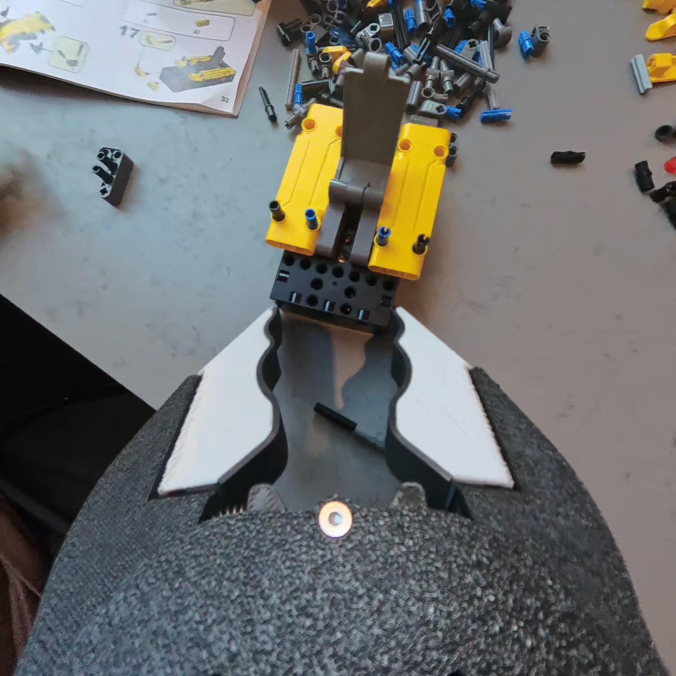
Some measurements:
farther from camera (the black axle at column 335, row 417 vs the black connector at column 113, row 175): The black connector.
farther target (the spot at pixel column 63, row 504, the open instruction booklet at column 128, row 55): The spot at pixel column 63, row 504.
the raised grey lever at column 369, row 110 observed depth: 10.4 cm.
shallower of the spot at pixel column 128, row 213 and the spot at pixel column 402, row 104: The spot at pixel column 402, row 104.
Euclidean the black connector at column 113, row 175–the raised grey lever at column 369, row 110: 15.3 cm.
less depth (the spot at pixel column 339, row 456 vs the spot at pixel column 631, row 97): The spot at pixel column 339, row 456.
